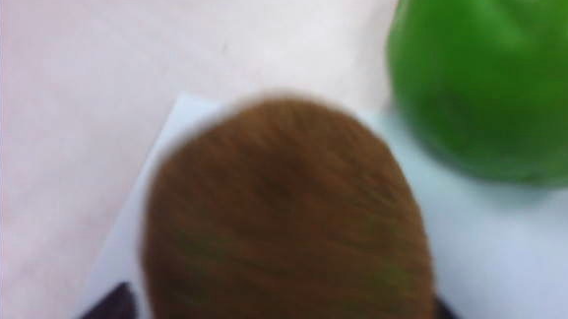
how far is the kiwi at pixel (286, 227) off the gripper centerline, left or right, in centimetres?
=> 0.3 cm to the right, approximately.
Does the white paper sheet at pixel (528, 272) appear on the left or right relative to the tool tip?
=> Easy: right.
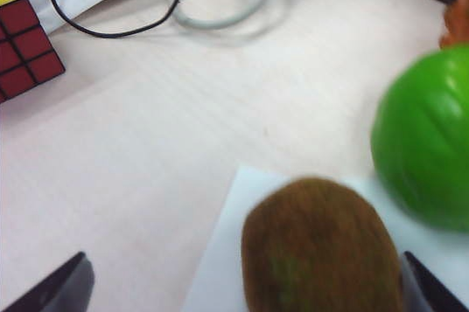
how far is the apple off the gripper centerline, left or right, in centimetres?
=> 7.4 cm to the right, approximately.
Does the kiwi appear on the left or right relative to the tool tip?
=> Easy: right.
